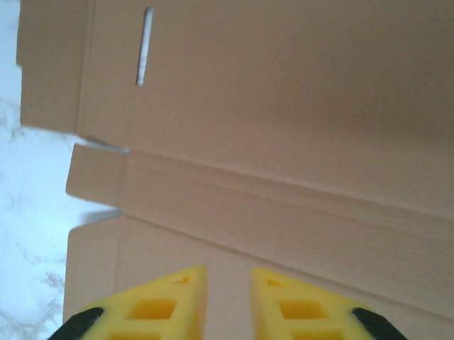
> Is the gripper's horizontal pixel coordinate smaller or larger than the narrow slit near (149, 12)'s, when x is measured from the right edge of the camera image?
smaller
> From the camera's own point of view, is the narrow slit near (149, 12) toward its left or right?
left
